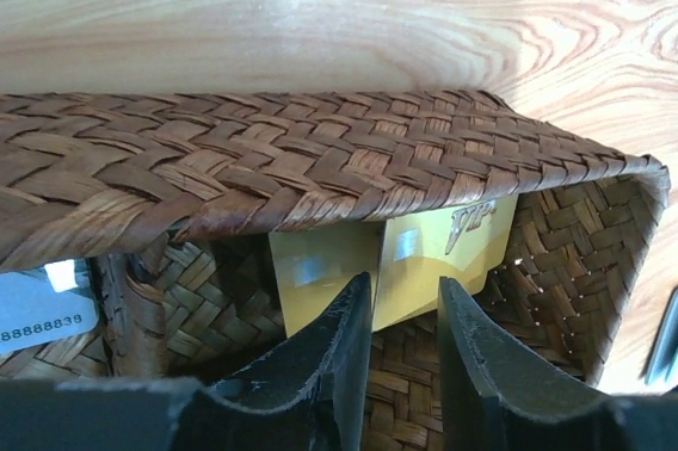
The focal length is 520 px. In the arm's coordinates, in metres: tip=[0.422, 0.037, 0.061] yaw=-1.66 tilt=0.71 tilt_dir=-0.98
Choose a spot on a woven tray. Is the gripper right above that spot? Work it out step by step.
Woven tray: at (47, 178)
Spot straight below the gripper: (372, 258)
Gap right in the image ≈ -0.075 m
Gap up in the image ≈ 0.052 m
Image right, in the arm's axes = (cos(yaw), sin(yaw)) = (cos(-1.66), sin(-1.66)) = (-0.089, -0.996)
Image up, in the arm's axes = (-sin(yaw), cos(yaw)) = (0.996, -0.089)
Move = gap right × image right + gap up × image up = -0.075 × (-0.089, -0.996) + 0.052 × (0.996, -0.089) = (0.058, 0.070) m
Target = tip + move = (0.422, 0.037) + (0.058, 0.070) = (0.480, 0.107) m
Length of the move = √(0.058² + 0.070²) = 0.091 m
Lined up (within 0.02 m)? 0.091 ≥ 0.02, so no
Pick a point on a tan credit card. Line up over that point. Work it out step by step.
Tan credit card: at (432, 243)
Spot straight below the gripper: (372, 258)
Gap right in the image ≈ 0.024 m
Gap up in the image ≈ -0.003 m
Image right, in the arm's axes = (cos(yaw), sin(yaw)) = (cos(-1.66), sin(-1.66)) = (-0.089, -0.996)
Image up, in the arm's axes = (-sin(yaw), cos(yaw)) = (0.996, -0.089)
Move = gap right × image right + gap up × image up = 0.024 × (-0.089, -0.996) + (-0.003) × (0.996, -0.089) = (-0.005, -0.024) m
Target = tip + move = (0.422, 0.037) + (-0.005, -0.024) = (0.417, 0.013) m
Length of the move = √((-0.005)² + (-0.024)²) = 0.025 m
Lined up before the move (within 0.02 m)? 0.025 ≥ 0.02, so no
